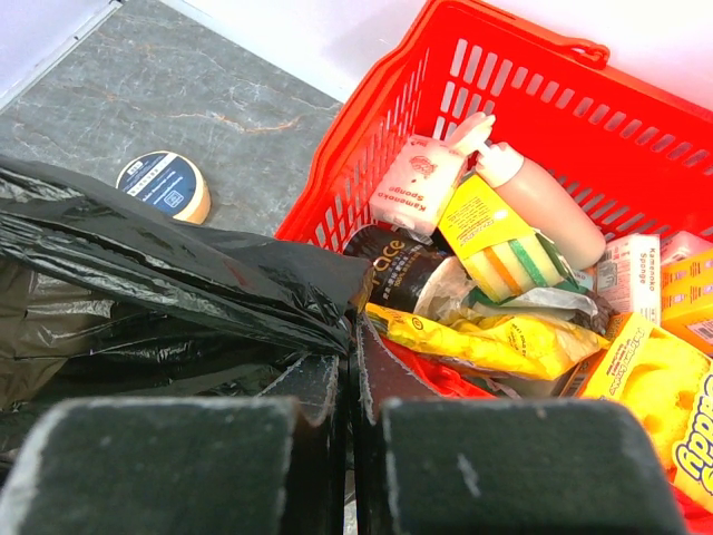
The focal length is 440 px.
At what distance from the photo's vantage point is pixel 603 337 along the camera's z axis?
0.373 meters

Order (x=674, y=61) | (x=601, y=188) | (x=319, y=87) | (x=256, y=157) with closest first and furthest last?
(x=674, y=61) < (x=601, y=188) < (x=256, y=157) < (x=319, y=87)

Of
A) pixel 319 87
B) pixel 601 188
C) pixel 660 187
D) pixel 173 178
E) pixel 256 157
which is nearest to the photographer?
pixel 660 187

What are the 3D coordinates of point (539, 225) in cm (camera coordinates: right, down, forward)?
(19.4, -4.6, 45.7)

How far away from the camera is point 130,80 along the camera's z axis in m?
0.625

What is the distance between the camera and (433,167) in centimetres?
46.4

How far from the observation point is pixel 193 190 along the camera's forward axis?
532 millimetres

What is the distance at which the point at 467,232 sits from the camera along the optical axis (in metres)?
0.420

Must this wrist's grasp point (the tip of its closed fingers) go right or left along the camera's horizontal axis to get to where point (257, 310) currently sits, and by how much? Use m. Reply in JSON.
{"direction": "left", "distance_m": 0.023}

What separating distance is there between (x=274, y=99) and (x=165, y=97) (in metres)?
0.155

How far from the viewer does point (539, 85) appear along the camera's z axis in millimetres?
406

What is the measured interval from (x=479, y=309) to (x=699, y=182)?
238 mm

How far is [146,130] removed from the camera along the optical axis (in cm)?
59.9

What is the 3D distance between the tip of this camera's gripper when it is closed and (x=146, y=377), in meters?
0.073

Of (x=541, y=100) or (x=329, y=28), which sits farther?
(x=329, y=28)

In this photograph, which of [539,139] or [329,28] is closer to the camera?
[539,139]

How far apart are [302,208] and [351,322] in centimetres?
20.0

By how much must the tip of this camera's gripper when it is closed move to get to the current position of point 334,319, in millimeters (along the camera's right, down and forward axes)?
(-3, -4, -35)

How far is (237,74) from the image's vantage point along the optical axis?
0.636 m

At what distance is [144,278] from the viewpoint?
0.111 m

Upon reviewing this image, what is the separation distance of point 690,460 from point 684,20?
0.343m

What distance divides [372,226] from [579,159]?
226 mm

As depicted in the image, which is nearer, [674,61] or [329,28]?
[674,61]

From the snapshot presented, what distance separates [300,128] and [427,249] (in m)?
0.290

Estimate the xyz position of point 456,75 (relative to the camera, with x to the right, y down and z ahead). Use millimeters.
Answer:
(103, -197, 442)

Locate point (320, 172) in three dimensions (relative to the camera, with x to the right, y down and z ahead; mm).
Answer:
(-25, -71, 321)

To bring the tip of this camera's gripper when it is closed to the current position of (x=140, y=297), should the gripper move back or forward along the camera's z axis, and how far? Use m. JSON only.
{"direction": "back", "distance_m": 0.038}
